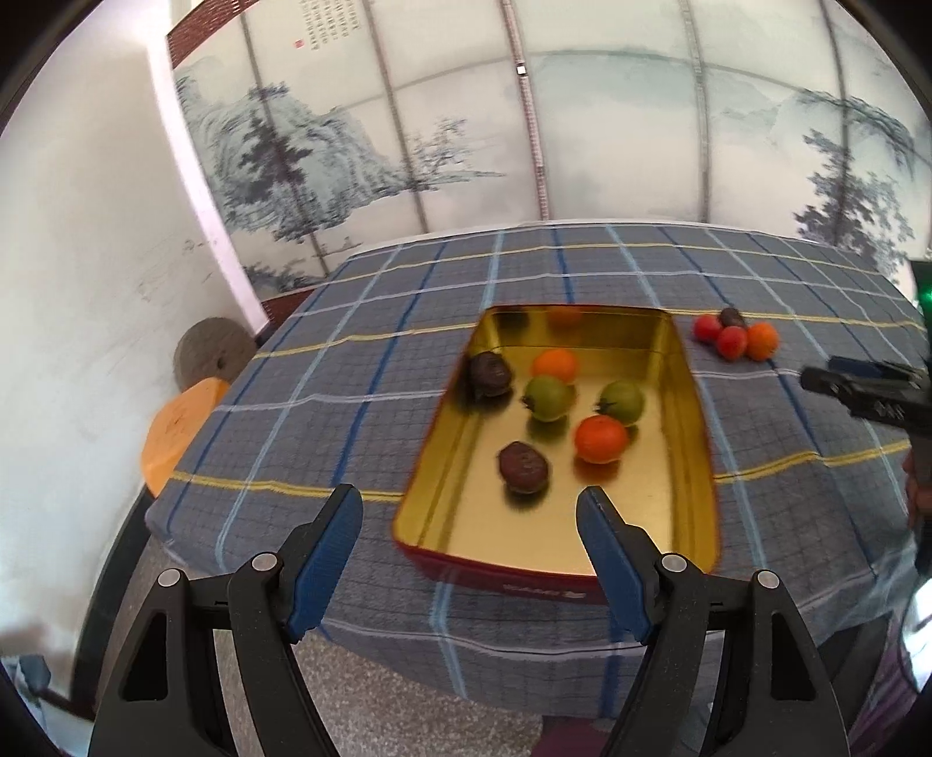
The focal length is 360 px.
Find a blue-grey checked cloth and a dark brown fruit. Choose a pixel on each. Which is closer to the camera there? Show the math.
Blue-grey checked cloth: pixel (341, 392), depth ≈ 36.1 cm
Dark brown fruit: pixel (522, 466), depth ≈ 22.4 cm
Depths: 22.4 < 36.1
Answer: dark brown fruit
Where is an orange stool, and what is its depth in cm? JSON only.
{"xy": [176, 424], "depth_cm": 68.3}
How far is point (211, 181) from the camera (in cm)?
109.8
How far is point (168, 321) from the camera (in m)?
1.135
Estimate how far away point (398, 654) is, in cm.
19.5
